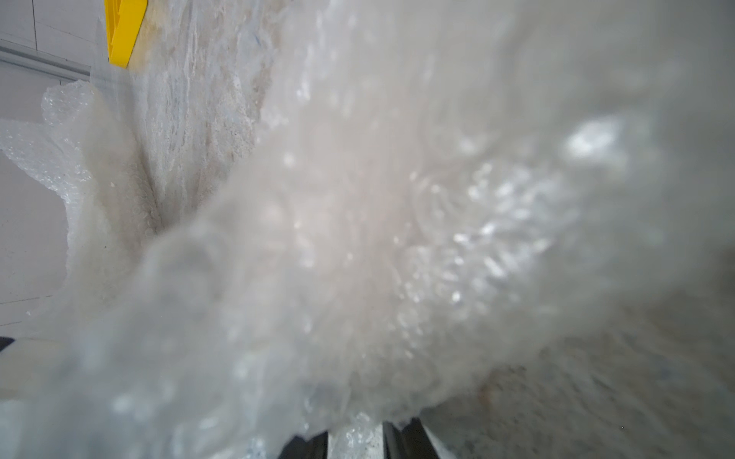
* **depth to the spot at <85, 42> (centimeters):** 52
* **the spot at <312, 437> depth (from camera) (centimeters):** 7
* **distance from camera to the spot at <157, 152> (centimeters):** 27
* **the spot at <378, 443> camera distance (centimeters):** 11
